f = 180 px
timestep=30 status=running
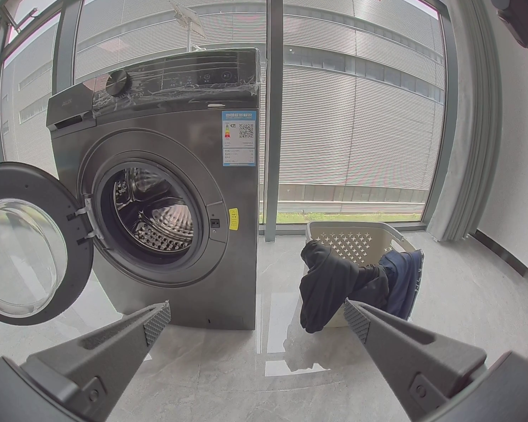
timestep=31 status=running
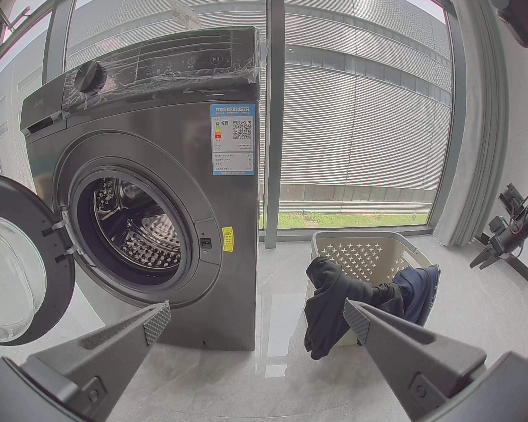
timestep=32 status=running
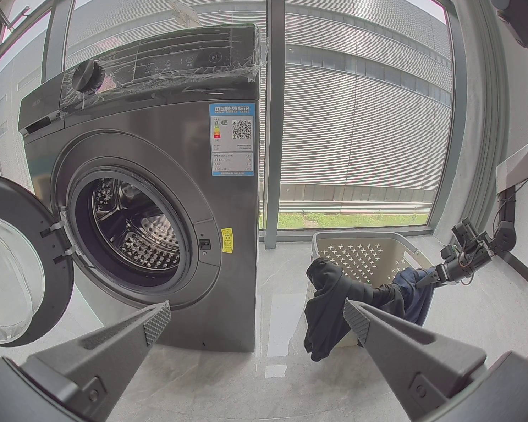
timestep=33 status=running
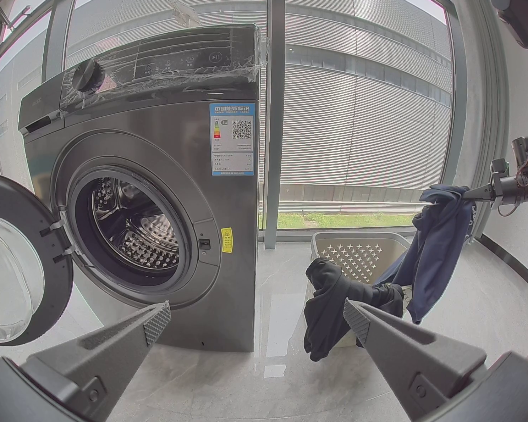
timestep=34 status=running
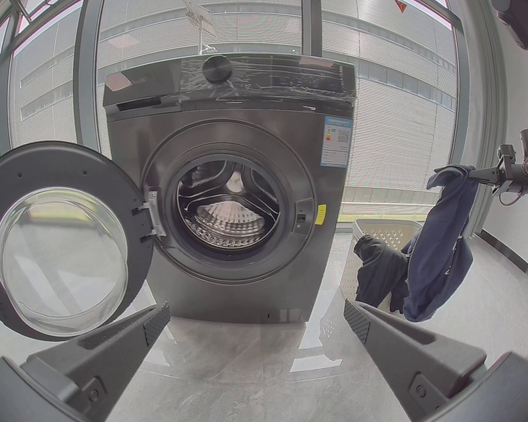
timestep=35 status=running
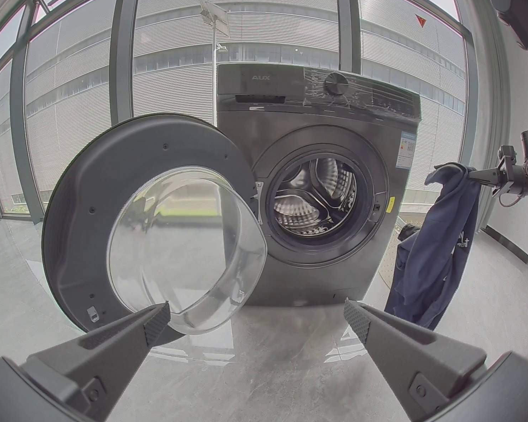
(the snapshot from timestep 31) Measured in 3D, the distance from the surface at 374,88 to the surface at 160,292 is 1451 millimetres.
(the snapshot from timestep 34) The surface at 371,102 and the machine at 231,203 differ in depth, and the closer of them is the machine at 231,203.
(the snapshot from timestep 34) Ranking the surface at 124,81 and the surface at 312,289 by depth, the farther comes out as the surface at 312,289.
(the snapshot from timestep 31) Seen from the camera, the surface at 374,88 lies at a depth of 918 millimetres.
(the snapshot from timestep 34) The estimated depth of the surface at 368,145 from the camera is 1173 millimetres.
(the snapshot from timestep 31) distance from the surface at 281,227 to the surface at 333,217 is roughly 376 millimetres
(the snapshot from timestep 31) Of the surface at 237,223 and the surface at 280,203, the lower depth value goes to the surface at 237,223.
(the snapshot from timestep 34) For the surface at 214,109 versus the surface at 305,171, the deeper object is the surface at 305,171.
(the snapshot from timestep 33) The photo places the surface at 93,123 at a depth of 227 millimetres.
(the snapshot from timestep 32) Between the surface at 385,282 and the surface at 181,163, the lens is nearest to the surface at 181,163.
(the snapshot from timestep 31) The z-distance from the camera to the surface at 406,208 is 1310 millimetres.
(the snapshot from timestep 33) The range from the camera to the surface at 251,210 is 311 millimetres.
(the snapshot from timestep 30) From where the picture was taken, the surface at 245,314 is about 561 millimetres away.
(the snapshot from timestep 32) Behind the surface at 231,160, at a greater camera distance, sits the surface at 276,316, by 410 millimetres.
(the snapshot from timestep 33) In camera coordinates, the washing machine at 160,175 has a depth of 284 millimetres.
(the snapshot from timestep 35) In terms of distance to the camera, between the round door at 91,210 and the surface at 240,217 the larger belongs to the surface at 240,217.
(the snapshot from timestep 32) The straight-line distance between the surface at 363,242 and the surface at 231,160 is 591 millimetres.
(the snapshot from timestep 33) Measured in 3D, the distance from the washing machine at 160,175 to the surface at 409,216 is 1777 millimetres.
